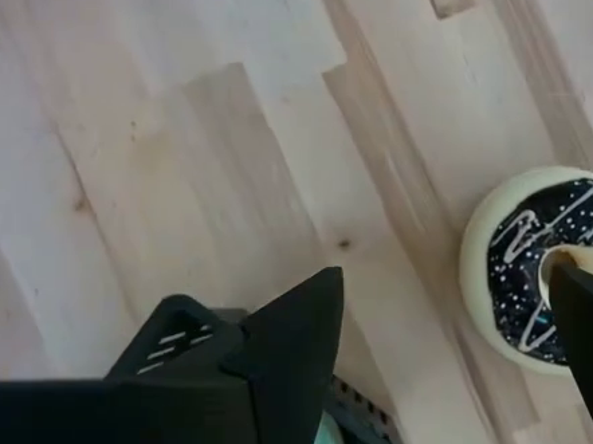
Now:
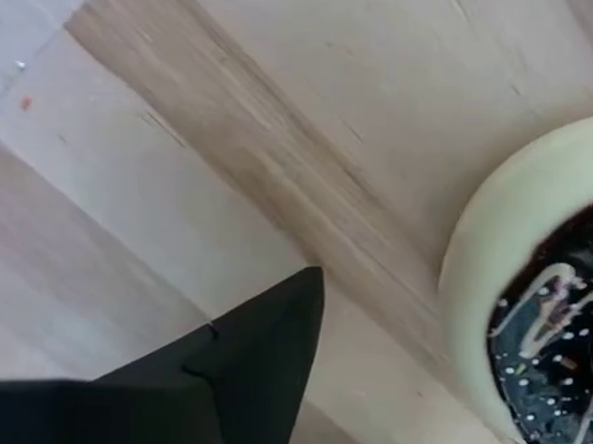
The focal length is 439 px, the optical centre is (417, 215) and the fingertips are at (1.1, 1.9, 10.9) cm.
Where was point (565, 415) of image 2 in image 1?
[521, 310]
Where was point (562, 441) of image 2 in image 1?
[518, 328]
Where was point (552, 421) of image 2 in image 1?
[513, 313]
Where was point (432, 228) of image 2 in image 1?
[463, 213]
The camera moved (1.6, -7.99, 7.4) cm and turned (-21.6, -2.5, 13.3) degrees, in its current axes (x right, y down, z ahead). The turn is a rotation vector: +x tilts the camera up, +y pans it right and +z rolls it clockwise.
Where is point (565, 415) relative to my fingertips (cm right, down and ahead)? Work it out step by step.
In image 1: (521, 310)
Lens distortion: small
Corrected for the turn = (521, 310) rotated by (21.6, 2.5, -13.3) degrees = (542, 115)
Shift in y = 115 - 415 = -300 px
Pixels from centre = 115 - 215 = -100 px
Depth = (focal length · move down - pixels from centre · move ahead) / shift = (439 · (-7.99) - (-100) · 7.4) / (-300) = (-3507.61 - (-740)) / (-300) = -2767.61 / (-300) = 9.2 cm
Right of the camera = (x - centre x) · depth / focal length = (565 - 417) · 9.2 / 439 = 3.1 cm
Down from the camera = (y - centre y) · depth / focal length = (415 - 215) · 9.2 / 439 = 4.2 cm
From the fingertips = (right, down, depth) - fingertips = (3.1, 4.2, 9.2) - (1.1, 1.9, 10.9) = (2.0, 2.3, -1.7) cm
Between the fingers? maybe
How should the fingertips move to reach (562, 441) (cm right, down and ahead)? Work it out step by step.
In image 1: (518, 328)
Lens distortion: small
Corrected for the turn = (518, 328) rotated by (21.6, 2.5, -13.3) degrees = (541, 133)
Shift in y = 133 - 441 = -308 px
Pixels from centre = 133 - 215 = -82 px
Depth = (focal length · move down - pixels from centre · move ahead) / shift = (439 · (-7.99) - (-82) · 7.4) / (-308) = (-3507.61 - (-606.8)) / (-308) = -2900.81 / (-308) = 9.4 cm
Right of the camera = (x - centre x) · depth / focal length = (562 - 417) · 9.4 / 439 = 3.1 cm
Down from the camera = (y - centre y) · depth / focal length = (441 - 215) · 9.4 / 439 = 4.8 cm
From the fingertips = (right, down, depth) - fingertips = (3.1, 4.8, 9.4) - (1.1, 1.9, 10.9) = (2.0, 2.9, -1.5) cm
Between the fingers? no
